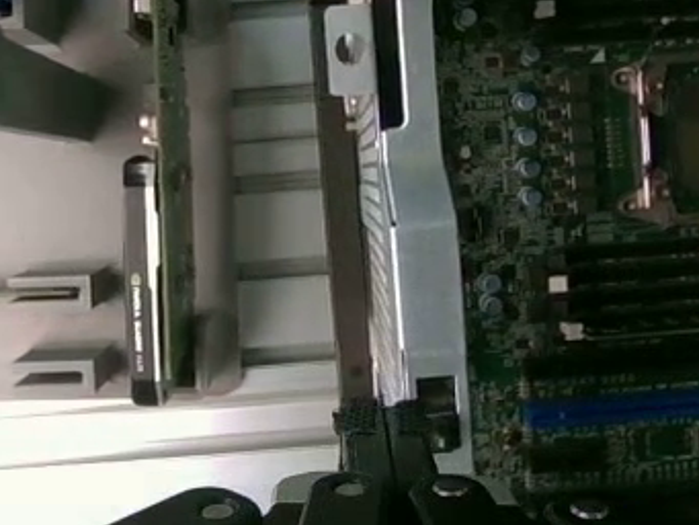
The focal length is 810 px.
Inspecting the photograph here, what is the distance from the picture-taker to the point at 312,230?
0.37 metres

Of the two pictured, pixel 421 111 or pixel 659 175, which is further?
pixel 659 175

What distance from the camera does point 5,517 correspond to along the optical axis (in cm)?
38.4

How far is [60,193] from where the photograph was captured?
0.36 m

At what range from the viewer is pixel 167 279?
0.963 feet

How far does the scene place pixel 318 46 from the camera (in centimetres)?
34.8

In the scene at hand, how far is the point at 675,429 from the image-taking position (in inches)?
14.49

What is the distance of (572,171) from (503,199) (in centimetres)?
3.3

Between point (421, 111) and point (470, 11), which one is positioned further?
point (470, 11)

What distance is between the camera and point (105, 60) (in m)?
0.35

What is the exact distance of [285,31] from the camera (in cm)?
36.1

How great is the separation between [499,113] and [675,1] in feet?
0.30

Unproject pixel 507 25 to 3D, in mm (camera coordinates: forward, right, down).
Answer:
(344, 69, -103)

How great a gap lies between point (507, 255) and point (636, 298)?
0.06 meters

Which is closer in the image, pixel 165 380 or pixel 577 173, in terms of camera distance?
pixel 165 380

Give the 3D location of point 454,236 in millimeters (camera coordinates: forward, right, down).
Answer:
(204, 26, -7)

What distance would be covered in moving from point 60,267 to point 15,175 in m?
0.05
